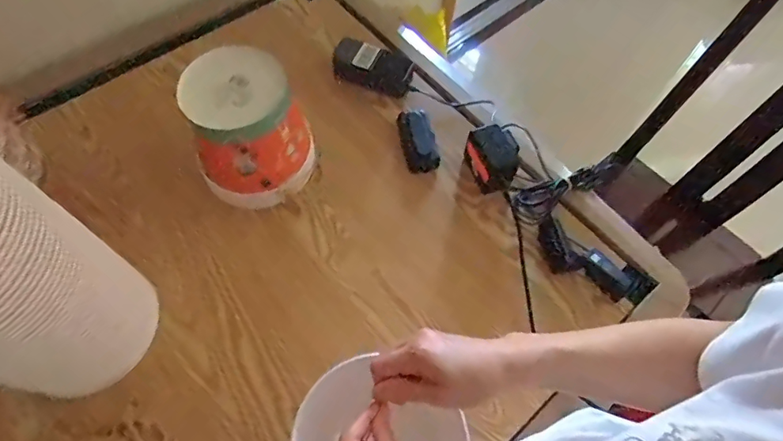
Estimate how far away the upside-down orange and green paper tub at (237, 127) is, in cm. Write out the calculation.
Edges: (219, 47), (276, 205)
Physical size ≈ 23.2 cm
Apparent size = √((276 − 219)² + (205 − 47)²) = 168 px
Focal length ≈ 490 px
Depth = focal length × physical size ÷ apparent size = 490 × 23.2 ÷ 168 = 67.7 cm
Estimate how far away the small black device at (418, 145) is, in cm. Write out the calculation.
Edges: (411, 110), (425, 172)
Physical size ≈ 10.1 cm
Apparent size = √((425 − 411)² + (172 − 110)²) = 64 px
Depth = focal length × physical size ÷ apparent size = 490 × 10.1 ÷ 64 = 77.3 cm
